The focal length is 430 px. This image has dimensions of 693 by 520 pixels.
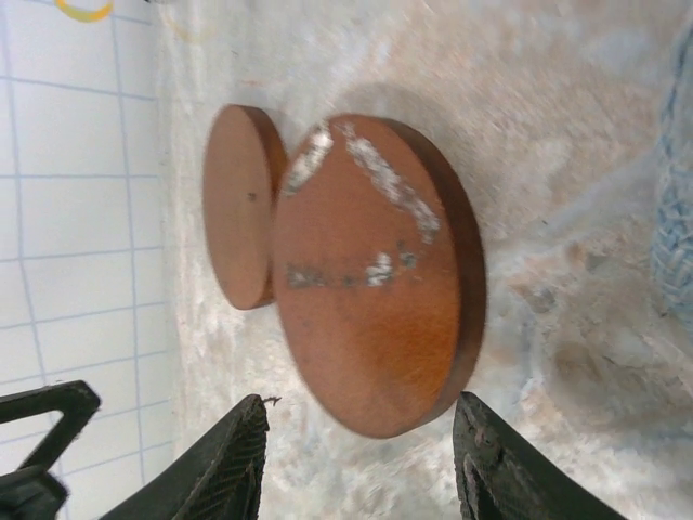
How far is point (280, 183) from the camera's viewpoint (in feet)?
0.579

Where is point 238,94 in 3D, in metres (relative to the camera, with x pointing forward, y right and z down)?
(0.238, -0.063, -0.093)

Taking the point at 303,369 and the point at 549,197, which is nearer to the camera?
the point at 549,197

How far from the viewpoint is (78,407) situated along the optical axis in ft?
0.612

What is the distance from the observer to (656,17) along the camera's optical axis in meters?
0.075

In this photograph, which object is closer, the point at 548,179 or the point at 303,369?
the point at 548,179

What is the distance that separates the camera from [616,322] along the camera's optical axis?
0.085 metres

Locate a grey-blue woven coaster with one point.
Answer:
(677, 217)

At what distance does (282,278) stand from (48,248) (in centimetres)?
39.0

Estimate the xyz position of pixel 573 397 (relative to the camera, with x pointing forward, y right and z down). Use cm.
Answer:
(9.4, 5.0, 3.0)

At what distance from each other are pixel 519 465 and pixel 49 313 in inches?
20.97

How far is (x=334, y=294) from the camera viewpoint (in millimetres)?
151

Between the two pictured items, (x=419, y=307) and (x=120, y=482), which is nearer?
(x=419, y=307)

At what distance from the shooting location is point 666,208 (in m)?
0.070

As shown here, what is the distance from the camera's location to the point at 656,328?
79mm

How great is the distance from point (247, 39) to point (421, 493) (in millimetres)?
225

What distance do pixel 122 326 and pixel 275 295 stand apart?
397mm

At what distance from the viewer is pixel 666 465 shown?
0.080 m
